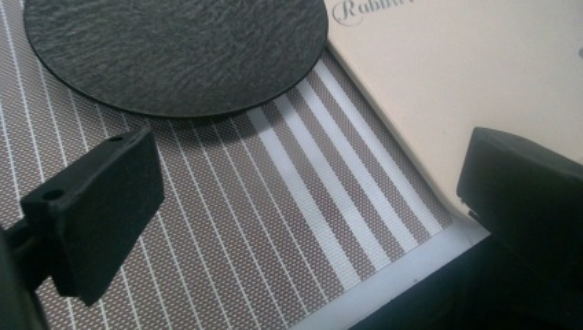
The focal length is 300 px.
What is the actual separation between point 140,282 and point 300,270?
0.084 m

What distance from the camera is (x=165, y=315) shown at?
0.148 metres

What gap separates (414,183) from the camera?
0.204 metres

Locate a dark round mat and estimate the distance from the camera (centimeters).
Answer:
[179, 47], 21.0 centimeters

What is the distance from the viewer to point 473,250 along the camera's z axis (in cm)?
19.0

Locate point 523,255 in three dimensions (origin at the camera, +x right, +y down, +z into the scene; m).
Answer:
(0.056, 0.022, 0.072)

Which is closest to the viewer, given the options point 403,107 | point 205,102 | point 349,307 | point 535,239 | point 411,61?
point 535,239

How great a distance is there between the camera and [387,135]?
22.0cm

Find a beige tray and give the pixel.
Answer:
[469, 76]

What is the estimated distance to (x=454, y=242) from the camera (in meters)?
0.190

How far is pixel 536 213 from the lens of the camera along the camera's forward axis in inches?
2.67

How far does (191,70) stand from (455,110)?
0.670ft

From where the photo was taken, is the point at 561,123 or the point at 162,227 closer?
the point at 162,227

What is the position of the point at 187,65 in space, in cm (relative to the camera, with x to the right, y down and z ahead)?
(-7.1, -6.8, 20.2)

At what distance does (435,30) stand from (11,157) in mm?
340

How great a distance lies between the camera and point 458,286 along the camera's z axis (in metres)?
0.178

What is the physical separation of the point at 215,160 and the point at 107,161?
12.5cm

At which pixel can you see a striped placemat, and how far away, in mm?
[227,234], 170 mm

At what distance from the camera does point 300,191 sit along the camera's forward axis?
0.189 meters

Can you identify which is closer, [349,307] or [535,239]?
[535,239]
